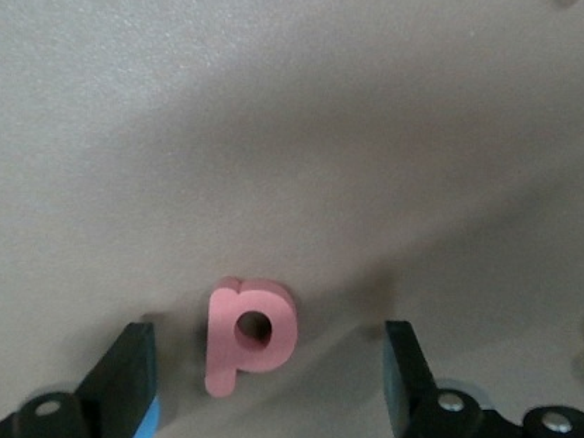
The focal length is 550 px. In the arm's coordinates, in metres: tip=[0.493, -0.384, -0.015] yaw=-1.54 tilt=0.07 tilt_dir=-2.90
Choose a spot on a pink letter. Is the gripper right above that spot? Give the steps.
Pink letter: pixel (234, 351)
Spot straight below the gripper: (268, 344)
Gap right in the image: about -0.009 m
Gap up in the image: about 0.005 m
Image right, in the arm's axes = (cos(yaw), sin(yaw)) = (cos(-1.54), sin(-1.54)) = (0.031, -1.000)
Image up, in the arm's axes = (-sin(yaw), cos(yaw)) = (1.000, 0.031)
Move = gap right * image right + gap up * image up = -0.009 * (0.031, -1.000) + 0.005 * (1.000, 0.031) = (0.005, 0.009) m
Goal = tip + move = (0.493, -0.384) + (0.005, 0.009) = (0.498, -0.375) m
Distance to move = sqrt(0.005^2 + 0.009^2) = 0.010 m
Lined up (within 0.02 m)? 0.010 < 0.02, so yes
